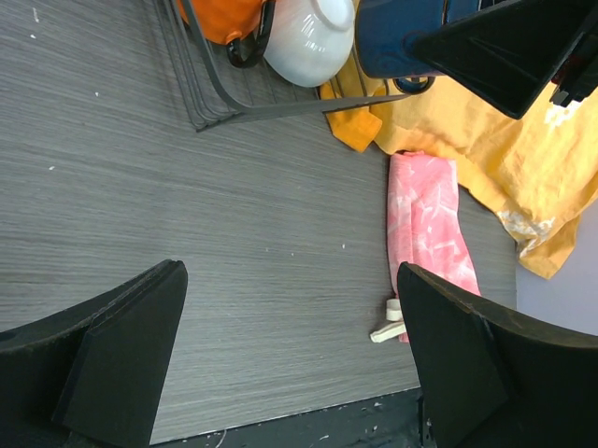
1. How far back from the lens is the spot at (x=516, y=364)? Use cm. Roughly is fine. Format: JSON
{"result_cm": 7}
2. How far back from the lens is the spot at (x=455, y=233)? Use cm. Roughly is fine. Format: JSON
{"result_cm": 56}
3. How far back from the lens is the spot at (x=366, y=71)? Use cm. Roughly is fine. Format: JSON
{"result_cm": 28}
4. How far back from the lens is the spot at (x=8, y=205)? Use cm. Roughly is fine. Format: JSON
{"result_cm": 26}
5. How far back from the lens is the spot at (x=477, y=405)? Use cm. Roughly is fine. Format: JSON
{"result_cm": 9}
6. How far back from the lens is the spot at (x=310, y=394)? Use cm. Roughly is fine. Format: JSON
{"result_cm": 41}
